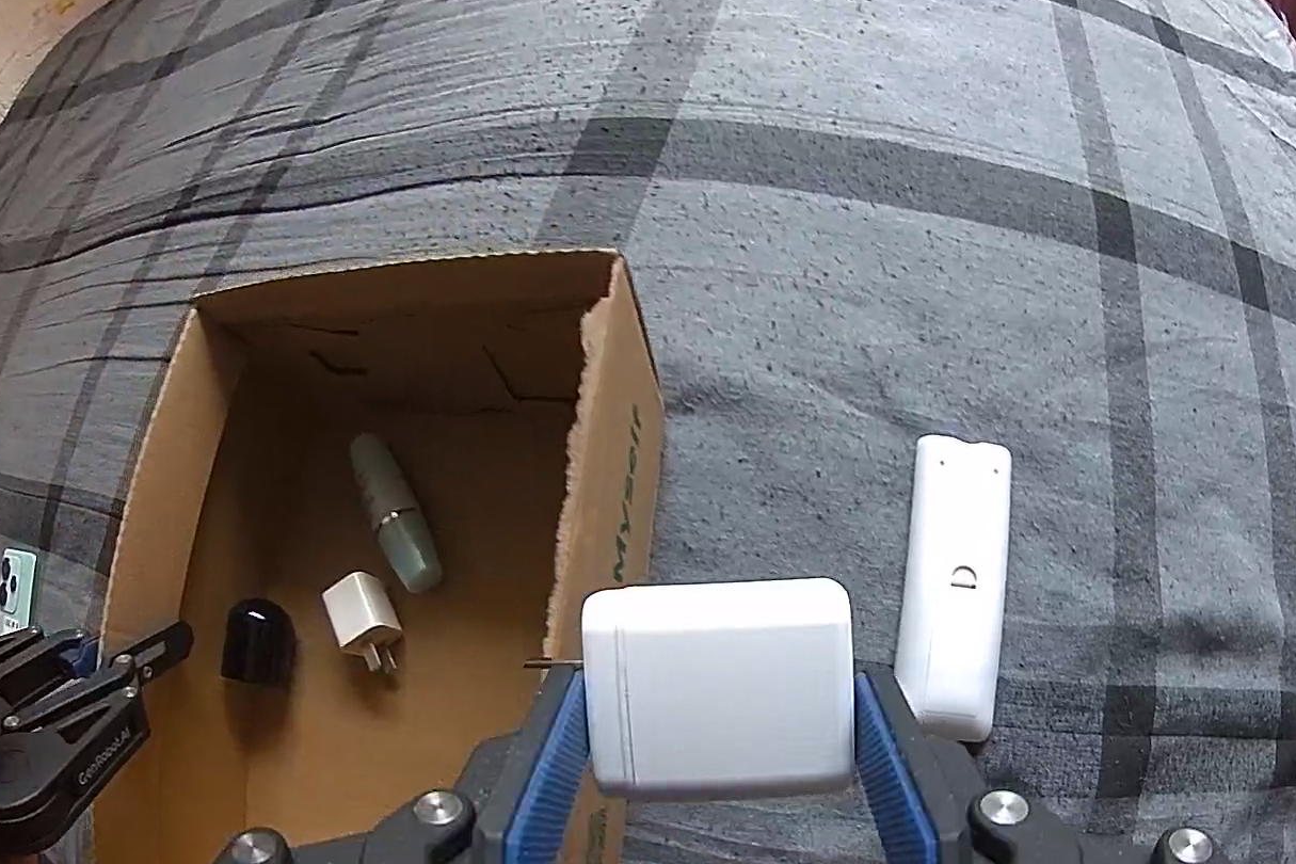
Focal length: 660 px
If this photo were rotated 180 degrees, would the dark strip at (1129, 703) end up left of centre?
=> Yes
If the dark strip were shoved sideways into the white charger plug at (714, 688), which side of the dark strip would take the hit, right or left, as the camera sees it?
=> Left
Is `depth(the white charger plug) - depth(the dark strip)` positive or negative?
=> Negative
